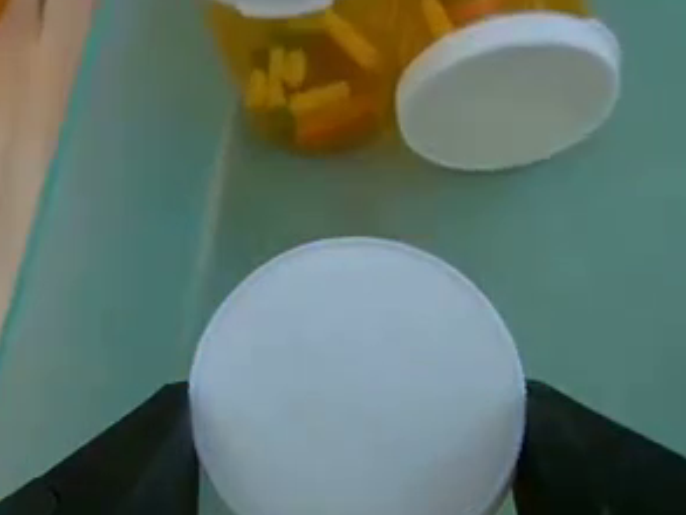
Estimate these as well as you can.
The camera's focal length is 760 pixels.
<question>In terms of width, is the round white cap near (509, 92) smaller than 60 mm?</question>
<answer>Yes</answer>
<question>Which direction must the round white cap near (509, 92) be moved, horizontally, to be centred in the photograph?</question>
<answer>Left</answer>
